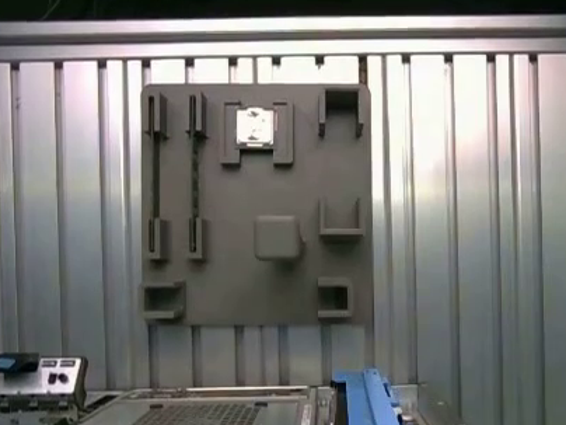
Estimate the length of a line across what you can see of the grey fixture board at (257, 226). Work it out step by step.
Real span ≈ 21.3 cm
Opposite edges: (257, 86), (257, 323)
Apparent span = 323 - 86 = 237 px
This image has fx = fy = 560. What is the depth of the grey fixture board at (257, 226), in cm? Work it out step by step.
Depth = focal length × real span / apparent span = 560 × 21.3 / 237 = 50.3 cm
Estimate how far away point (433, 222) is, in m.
0.511
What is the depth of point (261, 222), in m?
0.364
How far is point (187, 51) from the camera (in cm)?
50.4
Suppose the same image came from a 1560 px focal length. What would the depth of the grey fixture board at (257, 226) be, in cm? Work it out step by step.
Depth = focal length × real span / apparent span = 1560 × 21.3 / 237 = 140.2 cm
